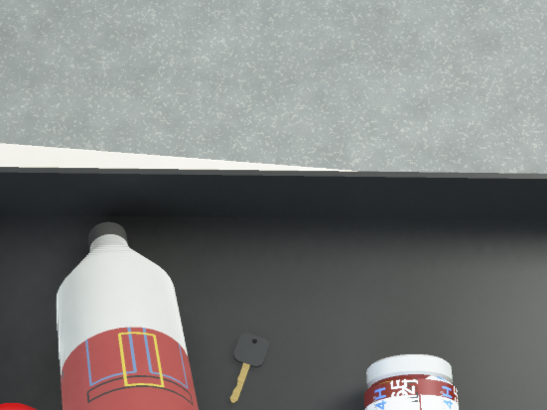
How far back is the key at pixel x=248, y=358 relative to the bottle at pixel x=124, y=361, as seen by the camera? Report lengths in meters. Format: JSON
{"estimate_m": 0.146}

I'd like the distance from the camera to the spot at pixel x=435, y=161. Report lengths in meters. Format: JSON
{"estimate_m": 1.902}

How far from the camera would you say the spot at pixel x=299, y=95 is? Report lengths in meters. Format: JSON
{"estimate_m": 1.947}

